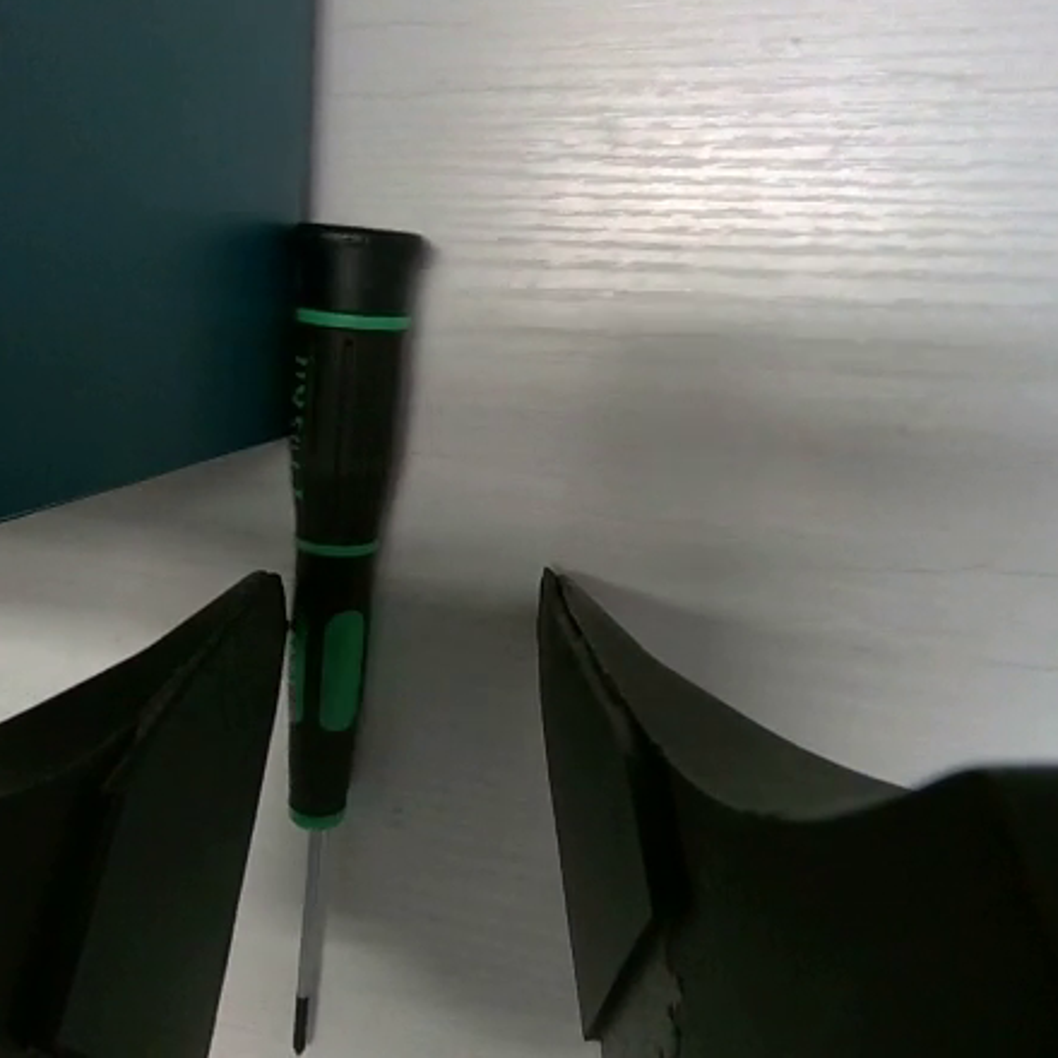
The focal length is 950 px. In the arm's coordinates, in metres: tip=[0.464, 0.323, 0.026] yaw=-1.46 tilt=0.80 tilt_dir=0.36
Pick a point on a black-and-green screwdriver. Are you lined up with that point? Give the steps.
Black-and-green screwdriver: at (357, 275)
Going straight down, the gripper lands at: (421, 592)
Gap right in the picture ≈ -0.005 m
Gap up in the picture ≈ 0.049 m
Picture right, in the arm's axes = (cos(yaw), sin(yaw)) = (cos(-1.46), sin(-1.46)) = (0.111, -0.994)
Picture up, in the arm's axes = (-sin(yaw), cos(yaw)) = (0.994, 0.111)
Move = gap right · picture right + gap up · picture up = -0.005 · (0.111, -0.994) + 0.049 · (0.994, 0.111) = (0.048, 0.010) m
Target = tip + move = (0.464, 0.323) + (0.048, 0.010) = (0.512, 0.333) m
Length of the move = √(0.048² + 0.010²) = 0.049 m
Lined up (within 0.02 m)? 0.049 ≥ 0.02, so no
